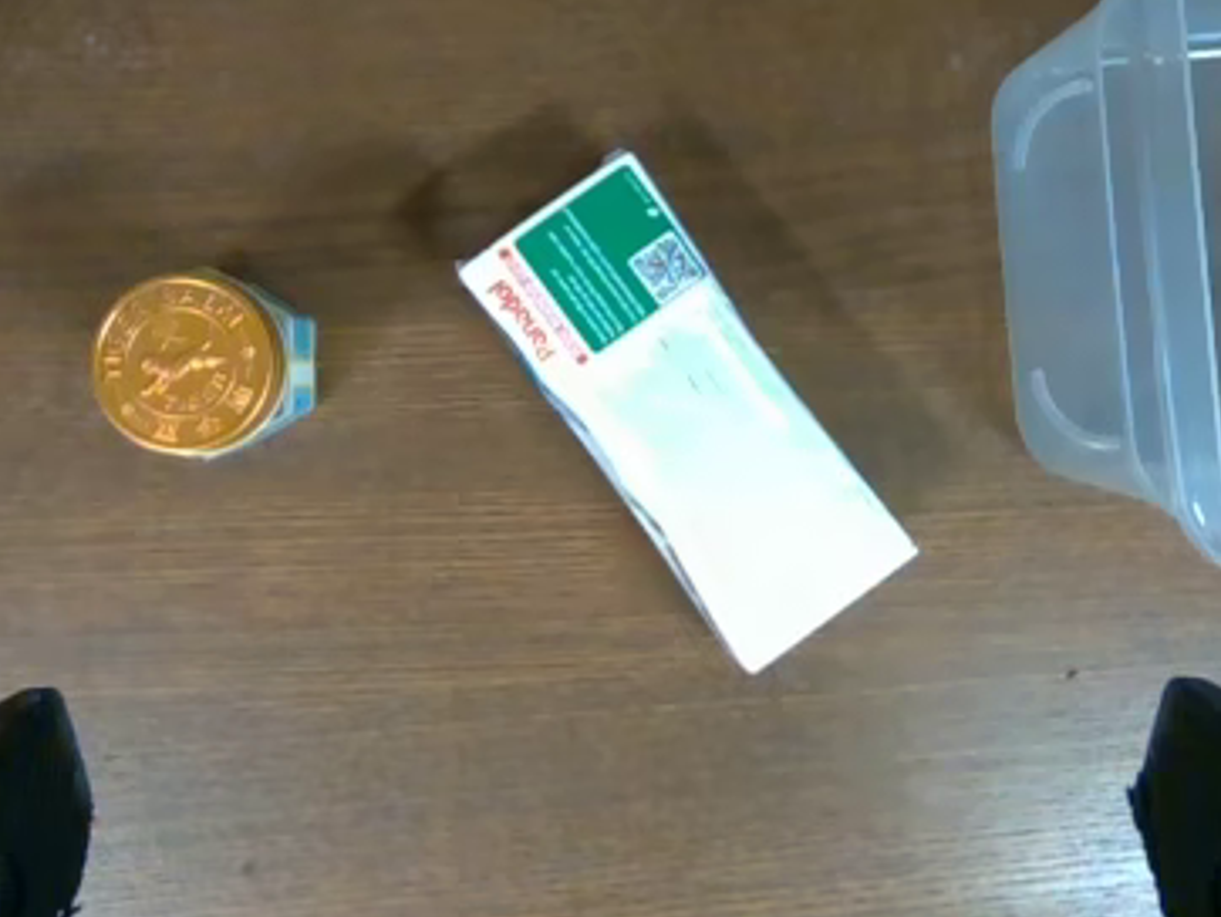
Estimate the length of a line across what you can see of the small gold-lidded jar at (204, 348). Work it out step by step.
Physical span ≈ 4.0 cm
Edges: (204, 271), (204, 456)
Apparent span = 456 − 271 = 185 px
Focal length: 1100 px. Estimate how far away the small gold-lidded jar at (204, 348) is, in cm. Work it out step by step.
Distance = focal length × physical span / apparent span = 1100 × 4.0 / 185 = 23.8 cm
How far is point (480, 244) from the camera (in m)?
0.291
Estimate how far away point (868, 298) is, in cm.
29.8
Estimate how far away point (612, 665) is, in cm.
29.1
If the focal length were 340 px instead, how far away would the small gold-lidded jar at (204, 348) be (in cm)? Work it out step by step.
Distance = focal length × physical span / apparent span = 340 × 4.0 / 185 = 7.4 cm
